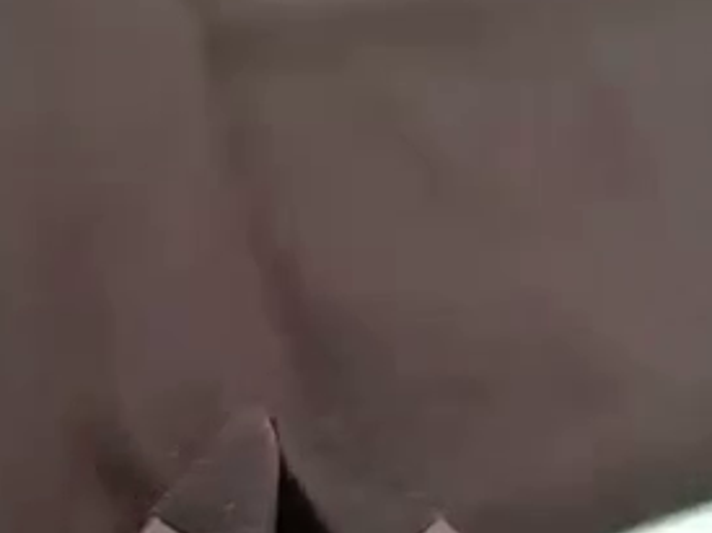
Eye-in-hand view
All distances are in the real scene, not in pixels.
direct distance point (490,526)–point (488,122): 3 in
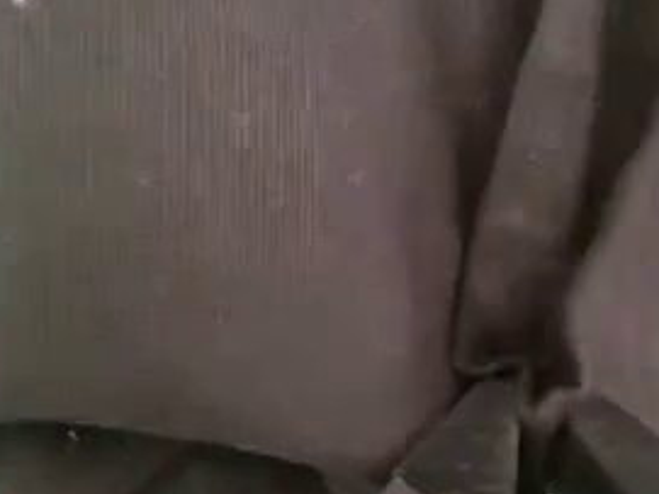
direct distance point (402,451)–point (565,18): 3 in
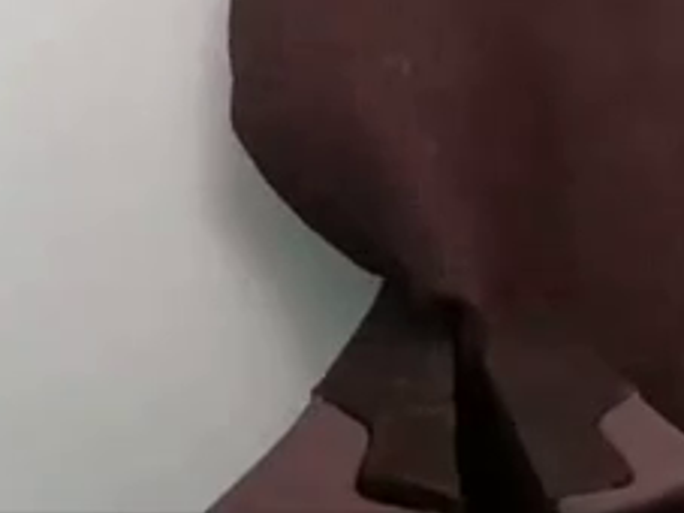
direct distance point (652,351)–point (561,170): 1 in
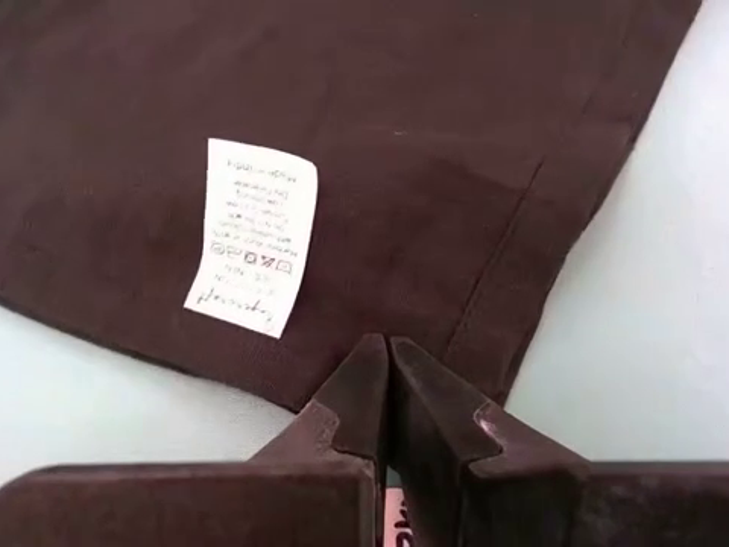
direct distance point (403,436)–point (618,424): 2 in
